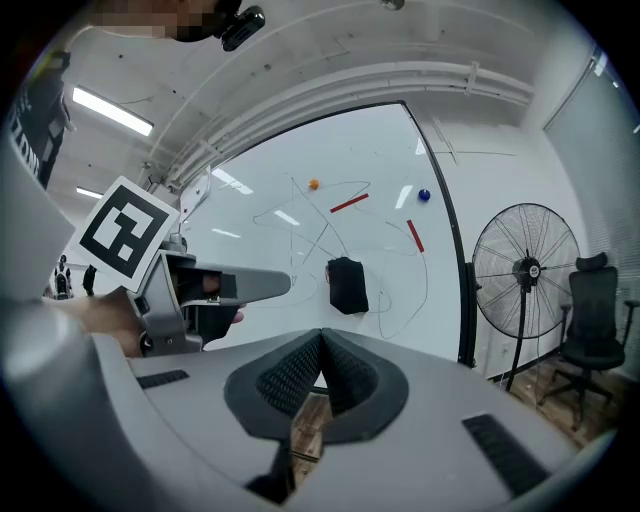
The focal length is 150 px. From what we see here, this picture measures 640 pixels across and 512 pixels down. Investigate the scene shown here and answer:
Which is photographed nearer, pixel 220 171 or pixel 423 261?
pixel 423 261

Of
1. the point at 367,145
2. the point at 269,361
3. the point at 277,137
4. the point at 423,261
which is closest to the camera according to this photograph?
the point at 269,361

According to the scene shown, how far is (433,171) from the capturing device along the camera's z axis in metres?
0.313

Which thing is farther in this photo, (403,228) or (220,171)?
(220,171)

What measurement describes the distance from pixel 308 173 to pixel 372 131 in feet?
0.807

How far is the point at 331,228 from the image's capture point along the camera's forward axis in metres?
0.385

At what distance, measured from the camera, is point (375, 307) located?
325 mm

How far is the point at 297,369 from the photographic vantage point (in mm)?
74

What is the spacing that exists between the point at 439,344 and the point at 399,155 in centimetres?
49.1

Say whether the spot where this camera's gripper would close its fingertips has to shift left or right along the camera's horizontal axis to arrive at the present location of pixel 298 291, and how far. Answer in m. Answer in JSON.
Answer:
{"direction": "left", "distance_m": 0.054}

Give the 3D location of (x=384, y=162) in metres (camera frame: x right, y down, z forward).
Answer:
(0.173, -0.251, 0.360)

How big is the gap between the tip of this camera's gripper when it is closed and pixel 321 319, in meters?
0.280

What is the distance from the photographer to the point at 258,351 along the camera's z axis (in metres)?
0.069

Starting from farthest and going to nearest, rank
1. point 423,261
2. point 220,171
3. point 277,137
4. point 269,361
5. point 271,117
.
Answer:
point 271,117, point 220,171, point 277,137, point 423,261, point 269,361

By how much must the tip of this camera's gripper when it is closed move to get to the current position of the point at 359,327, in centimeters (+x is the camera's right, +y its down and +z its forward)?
(9.7, 12.1, 22.4)

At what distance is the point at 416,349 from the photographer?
0.279 metres

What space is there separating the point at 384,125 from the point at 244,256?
0.625 metres

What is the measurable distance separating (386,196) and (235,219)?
20.03 inches

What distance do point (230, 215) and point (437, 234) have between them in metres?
0.668

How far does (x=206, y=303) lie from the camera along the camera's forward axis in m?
0.103

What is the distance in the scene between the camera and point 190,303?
98 millimetres

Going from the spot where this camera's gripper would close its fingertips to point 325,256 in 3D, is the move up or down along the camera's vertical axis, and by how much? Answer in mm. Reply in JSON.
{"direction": "up", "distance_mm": 46}

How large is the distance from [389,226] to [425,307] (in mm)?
205

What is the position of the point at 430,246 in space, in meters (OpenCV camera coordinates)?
(0.250, -0.017, 0.301)

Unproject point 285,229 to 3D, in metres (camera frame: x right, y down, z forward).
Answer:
(-0.104, -0.071, 0.430)

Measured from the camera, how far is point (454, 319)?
0.260 metres
